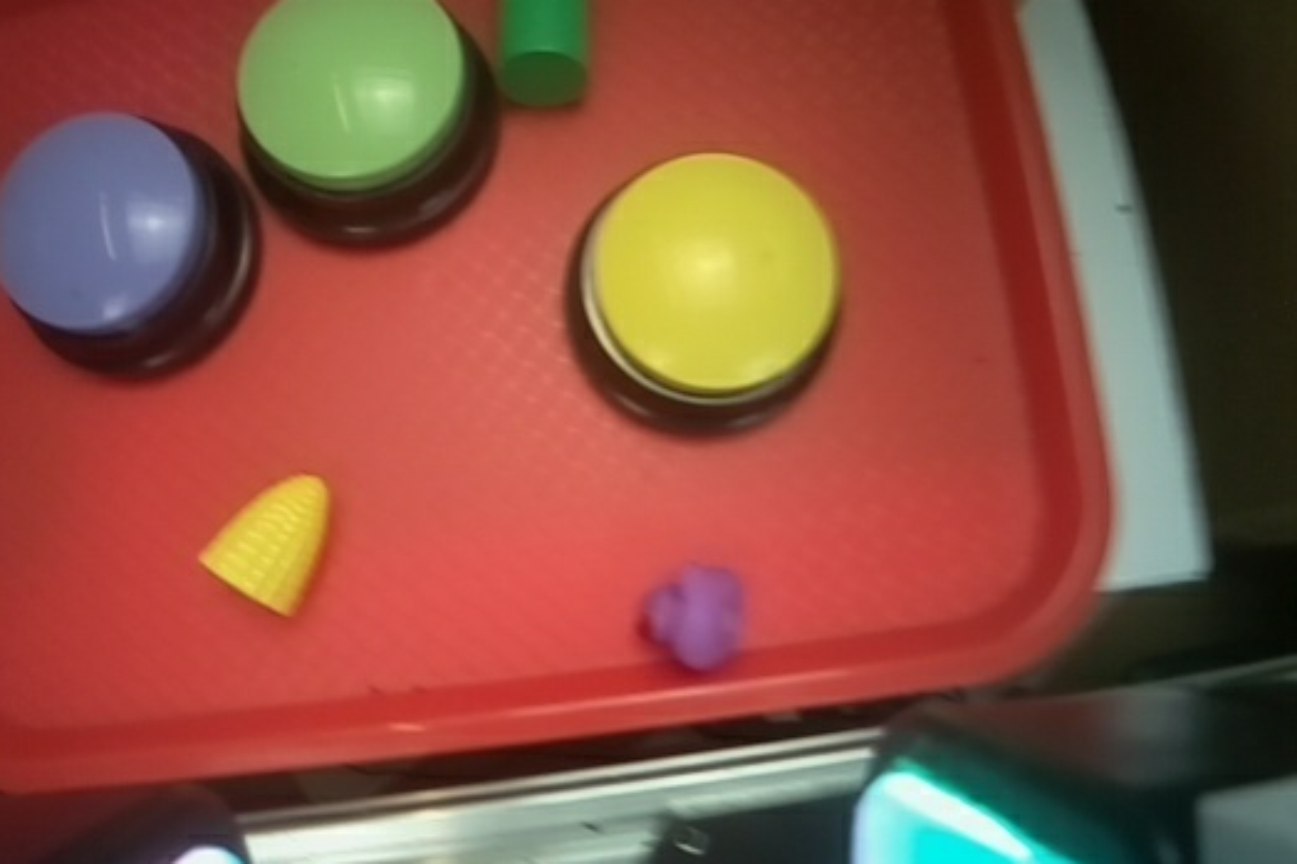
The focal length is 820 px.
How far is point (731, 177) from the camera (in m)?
0.23
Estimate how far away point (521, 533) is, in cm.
26.2
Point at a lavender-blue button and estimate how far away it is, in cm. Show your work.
Location: (100, 209)
Edges: (18, 305), (177, 146)
Apparent size = √((177 − 18)² + (305 − 146)²) = 225 px
Real size ≈ 6.9 cm
Depth = focal length × real size ÷ apparent size = 820 × 6.9 ÷ 225 = 25.1 cm
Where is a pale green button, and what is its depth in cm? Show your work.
Location: (352, 65)
Edges: (238, 81), (466, 81)
Apparent size = 466 − 238 = 228 px
Real size ≈ 6.9 cm
Depth = focal length × real size ÷ apparent size = 820 × 6.9 ÷ 228 = 24.8 cm
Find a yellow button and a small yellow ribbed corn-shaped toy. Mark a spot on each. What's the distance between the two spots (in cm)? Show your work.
Yellow button: at (711, 258), depth ≈ 22.9 cm
Small yellow ribbed corn-shaped toy: at (266, 550), depth ≈ 24.0 cm
Gap across the image ≈ 15.4 cm
Depth gap = 24.0 − 22.9 = 1.1 cm
Distance = √(gap across the image² + depth gap²) = √(15.4² + 1.1²) = 15.4 cm
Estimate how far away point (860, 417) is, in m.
0.26
